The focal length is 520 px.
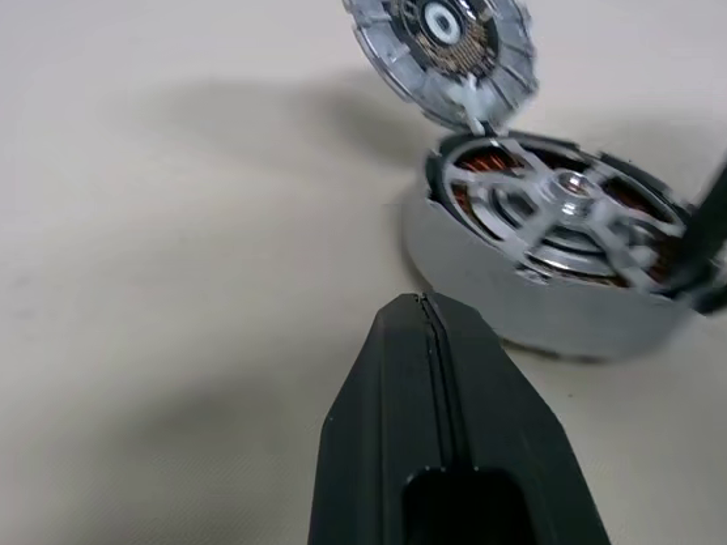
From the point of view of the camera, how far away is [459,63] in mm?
185

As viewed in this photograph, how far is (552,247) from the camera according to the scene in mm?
147

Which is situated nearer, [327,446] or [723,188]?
[327,446]

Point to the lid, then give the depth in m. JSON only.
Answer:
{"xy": [437, 32], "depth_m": 0.183}

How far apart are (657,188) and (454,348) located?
0.467 ft

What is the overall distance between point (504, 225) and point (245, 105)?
12.5cm

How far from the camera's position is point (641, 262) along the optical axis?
14.5 centimetres

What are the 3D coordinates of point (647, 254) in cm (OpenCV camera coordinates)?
(8.3, -0.5, 14.8)

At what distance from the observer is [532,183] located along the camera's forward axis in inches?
6.39

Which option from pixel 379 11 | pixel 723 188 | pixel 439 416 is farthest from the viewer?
pixel 379 11

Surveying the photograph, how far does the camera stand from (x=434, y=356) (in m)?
0.070

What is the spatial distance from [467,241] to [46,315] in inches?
4.35

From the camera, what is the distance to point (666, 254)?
5.84 inches

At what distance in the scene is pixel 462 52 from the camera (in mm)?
185

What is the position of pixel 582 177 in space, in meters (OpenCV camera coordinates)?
(0.073, -0.032, 0.170)

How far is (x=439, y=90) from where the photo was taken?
184 millimetres

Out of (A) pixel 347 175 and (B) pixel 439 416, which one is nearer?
(B) pixel 439 416

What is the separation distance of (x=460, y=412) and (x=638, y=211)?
135mm
